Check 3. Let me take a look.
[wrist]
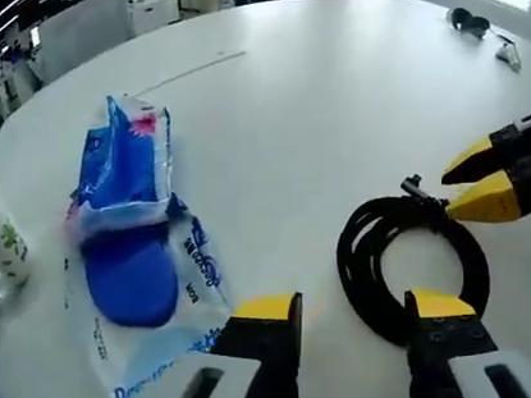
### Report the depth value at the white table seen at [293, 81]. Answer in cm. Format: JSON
{"estimate_cm": 34.6}

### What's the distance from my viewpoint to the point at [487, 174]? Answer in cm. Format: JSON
{"estimate_cm": 14.2}

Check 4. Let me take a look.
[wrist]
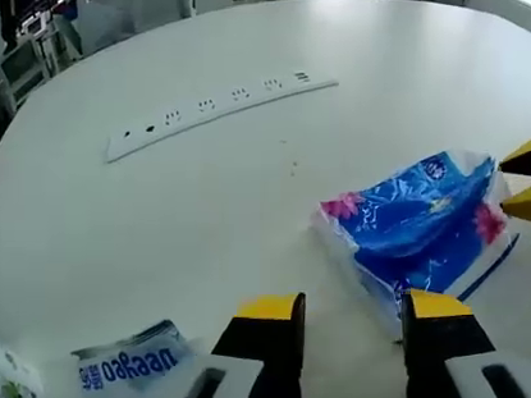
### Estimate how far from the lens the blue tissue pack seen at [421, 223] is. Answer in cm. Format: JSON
{"estimate_cm": 14.1}

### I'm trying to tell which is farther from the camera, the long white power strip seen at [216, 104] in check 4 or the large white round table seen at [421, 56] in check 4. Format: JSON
{"estimate": "large white round table"}

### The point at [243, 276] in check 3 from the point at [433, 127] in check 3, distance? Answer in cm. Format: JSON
{"estimate_cm": 25.0}

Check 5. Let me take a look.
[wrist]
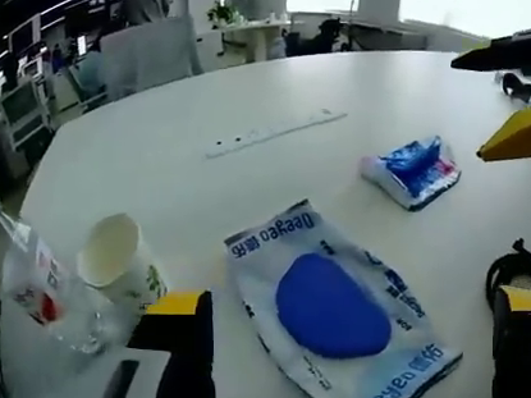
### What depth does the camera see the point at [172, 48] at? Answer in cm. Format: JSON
{"estimate_cm": 102.1}

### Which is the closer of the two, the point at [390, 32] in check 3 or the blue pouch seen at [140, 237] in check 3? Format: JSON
{"estimate": "blue pouch seen at [140, 237] in check 3"}

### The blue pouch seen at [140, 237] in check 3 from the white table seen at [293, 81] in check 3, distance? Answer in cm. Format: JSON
{"estimate_cm": 27.9}

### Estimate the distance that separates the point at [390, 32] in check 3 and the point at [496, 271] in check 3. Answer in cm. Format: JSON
{"estimate_cm": 61.6}

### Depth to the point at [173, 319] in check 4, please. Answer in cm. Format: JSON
{"estimate_cm": 15.7}

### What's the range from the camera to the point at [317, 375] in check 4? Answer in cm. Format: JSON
{"estimate_cm": 12.6}

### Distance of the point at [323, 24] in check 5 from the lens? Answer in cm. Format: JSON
{"estimate_cm": 219.1}

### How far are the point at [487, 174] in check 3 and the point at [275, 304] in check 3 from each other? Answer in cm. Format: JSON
{"estimate_cm": 16.5}

